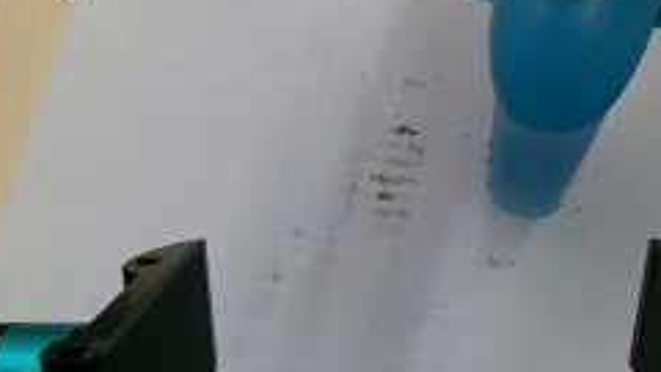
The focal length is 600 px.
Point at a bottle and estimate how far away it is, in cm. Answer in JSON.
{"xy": [568, 28], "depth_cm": 18.1}
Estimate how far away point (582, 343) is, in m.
0.353
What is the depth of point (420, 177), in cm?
38.3
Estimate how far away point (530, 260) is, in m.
0.365
